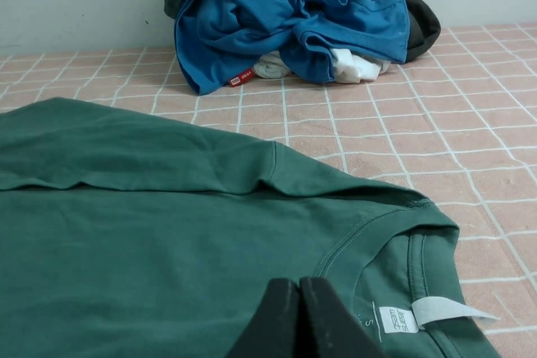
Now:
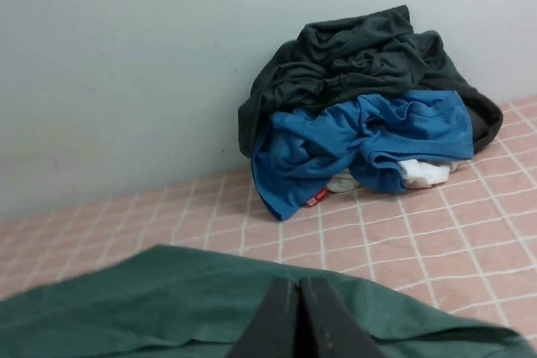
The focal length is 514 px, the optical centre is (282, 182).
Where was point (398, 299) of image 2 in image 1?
[310, 163]
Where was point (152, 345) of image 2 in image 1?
[33, 180]
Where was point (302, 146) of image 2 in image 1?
[233, 11]
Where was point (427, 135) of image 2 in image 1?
[364, 28]
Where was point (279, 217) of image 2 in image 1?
[197, 89]
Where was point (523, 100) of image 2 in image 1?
[461, 27]
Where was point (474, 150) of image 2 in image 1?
[407, 56]
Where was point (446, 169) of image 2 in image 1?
[377, 68]
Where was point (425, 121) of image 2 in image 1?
[365, 12]
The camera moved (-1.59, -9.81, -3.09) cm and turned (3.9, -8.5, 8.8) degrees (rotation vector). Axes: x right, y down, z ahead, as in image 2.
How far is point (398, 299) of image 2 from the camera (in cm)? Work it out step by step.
Same point in image 1: (310, 163)
Lens distortion: small
Without the rotation = (310, 163) rotated by (-3.9, 8.5, -8.8) degrees = (387, 188)
Disparity in y = 188 − 299 = -111 px
Pixels from centre = 188 − 182 = 6 px
Depth = (focal length × move down − pixels from centre × move ahead) / disparity = (514 × (-9.81) − 6 × (-3.09)) / (-111) = (-5042.34 − (-18.54)) / (-111) = -5023.8 / (-111) = 45.3 cm
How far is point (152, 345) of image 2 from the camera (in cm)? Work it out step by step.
Same point in image 1: (33, 180)
Lens distortion: small
Without the rotation = (33, 180) rotated by (-3.9, 8.5, -8.8) degrees = (125, 245)
Disparity in y = 245 − 345 = -100 px
Pixels from centre = 245 − 182 = 63 px
Depth = (focal length × move down − pixels from centre × move ahead) / disparity = (514 × (-9.81) − 63 × (-3.09)) / (-100) = (-5042.34 − (-194.67)) / (-100) = -4847.67 / (-100) = 48.5 cm
